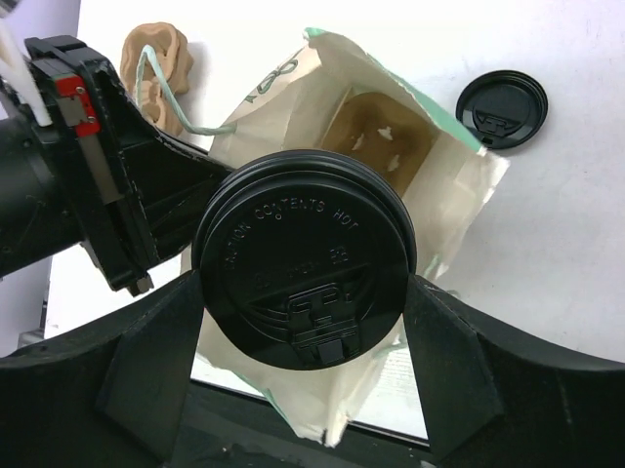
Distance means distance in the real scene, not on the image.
Prompt: How far is point column 189, row 422 away from point column 301, row 412? Reply in plain English.
Response: In the real scene, point column 189, row 422 and point column 301, row 412 are separated by 40.4 cm, point to point.

Prompt: What's the range from the camera to point column 272, row 75? Reply in plain English.
Response: The z-distance from the camera to point column 272, row 75 is 20.2 cm.

Prompt: Say whether point column 256, row 424 is located less than 100 cm from the camera that shot this. (Y/N)
Response: Y

Prompt: Distance of point column 530, row 227 from the lens? Reply in plain English.
Response: Relative to the camera, point column 530, row 227 sits at a depth of 42.0 cm.

Prompt: What's the camera depth reading for point column 189, row 422? Reply in plain English.
Response: The distance from the camera to point column 189, row 422 is 56.4 cm.

